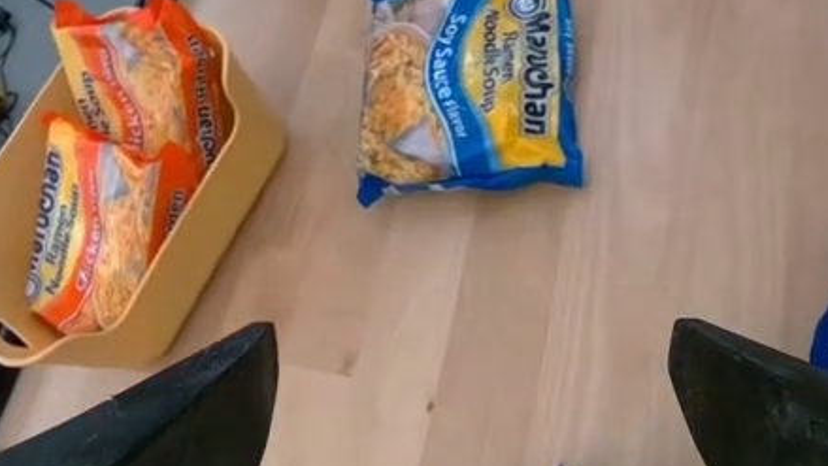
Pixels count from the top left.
| L/R offset to the orange packet located at (112, 193) (m) | left 0.180 |
| distance from fingertips to the blue-and-yellow noodle packet located at (468, 114) (m) | 0.211 |
| tool tip to the orange packet located at (112, 193) along axis (m) | 0.225 |
